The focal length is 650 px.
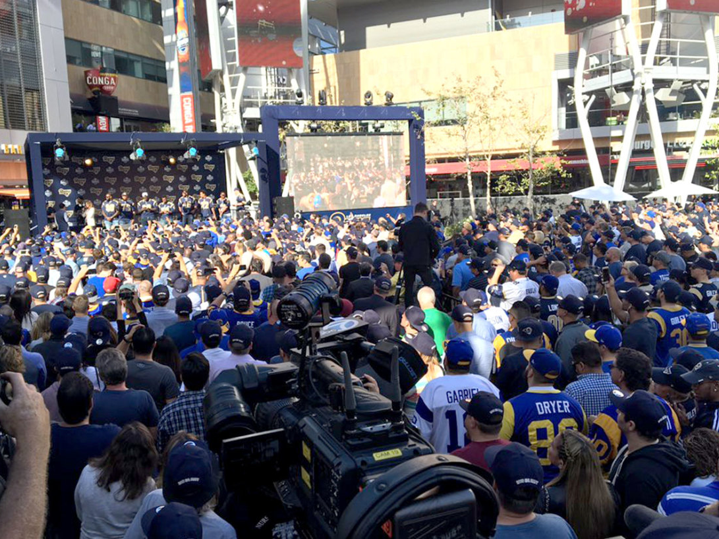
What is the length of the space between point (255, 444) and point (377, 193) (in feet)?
84.9

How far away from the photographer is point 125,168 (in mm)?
27802

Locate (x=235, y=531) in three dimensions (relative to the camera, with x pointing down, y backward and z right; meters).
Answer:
(1.15, -2.84, -0.54)

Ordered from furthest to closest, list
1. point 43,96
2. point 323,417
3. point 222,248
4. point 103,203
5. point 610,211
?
1. point 43,96
2. point 103,203
3. point 610,211
4. point 222,248
5. point 323,417

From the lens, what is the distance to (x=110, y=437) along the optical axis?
12.5 ft

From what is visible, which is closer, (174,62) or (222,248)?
(222,248)

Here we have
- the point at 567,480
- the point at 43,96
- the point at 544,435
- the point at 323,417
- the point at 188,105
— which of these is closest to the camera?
the point at 323,417

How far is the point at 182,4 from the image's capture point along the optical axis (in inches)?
1445

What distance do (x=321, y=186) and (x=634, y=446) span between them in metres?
23.9

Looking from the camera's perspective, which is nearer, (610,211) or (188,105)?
(610,211)

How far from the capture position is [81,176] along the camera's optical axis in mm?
26630

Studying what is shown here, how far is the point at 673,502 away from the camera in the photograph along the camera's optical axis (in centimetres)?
304

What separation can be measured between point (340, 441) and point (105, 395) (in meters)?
2.79

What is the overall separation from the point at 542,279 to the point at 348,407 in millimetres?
5629

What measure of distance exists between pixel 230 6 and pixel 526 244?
1276 inches

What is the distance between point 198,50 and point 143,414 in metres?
38.7

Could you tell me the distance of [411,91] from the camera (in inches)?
1699

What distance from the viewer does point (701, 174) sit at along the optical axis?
38699mm

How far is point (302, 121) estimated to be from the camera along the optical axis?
2618 cm

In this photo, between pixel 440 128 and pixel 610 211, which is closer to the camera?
pixel 610 211

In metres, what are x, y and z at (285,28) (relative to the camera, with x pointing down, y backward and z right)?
(-13.59, -36.64, -4.20)

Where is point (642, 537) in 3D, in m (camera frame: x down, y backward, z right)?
(0.62, -1.52, 0.65)

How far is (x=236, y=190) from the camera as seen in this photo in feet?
99.7
